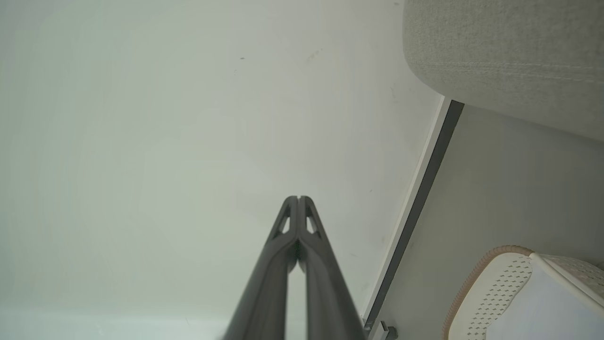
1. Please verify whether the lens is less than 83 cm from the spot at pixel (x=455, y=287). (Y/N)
Y
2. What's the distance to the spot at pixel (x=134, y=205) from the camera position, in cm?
69.1 cm
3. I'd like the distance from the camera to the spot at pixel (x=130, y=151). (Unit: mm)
612 mm
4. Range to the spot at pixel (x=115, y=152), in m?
0.609 m
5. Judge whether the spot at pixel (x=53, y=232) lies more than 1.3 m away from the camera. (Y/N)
N
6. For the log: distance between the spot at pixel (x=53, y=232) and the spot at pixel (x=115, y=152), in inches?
15.7 in
